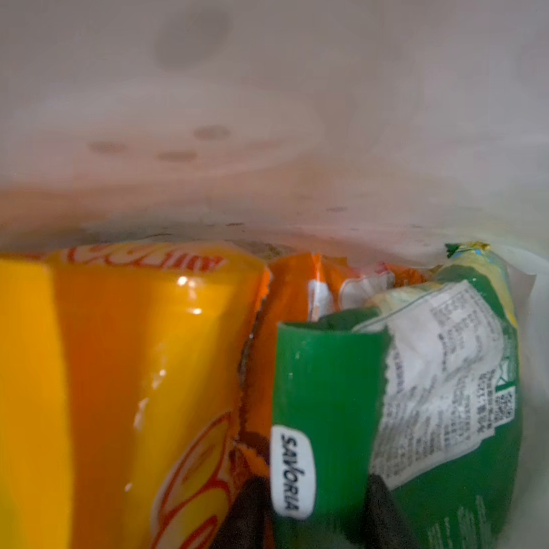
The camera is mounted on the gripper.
If the yellow-orange packet at [57, 396] slides left in the image, does the sideways gap between it and the green packet at [327, 386] get smaller?
[A] no
[B] yes
[A]

Suppose a detector swapped the horizontal pixel positions of the yellow-orange packet at [57, 396] and the green packet at [327, 386], with x growing rightward. Would the x-value it gives the green packet at [327, 386] be too small or too large?
[A] too small
[B] too large
[A]

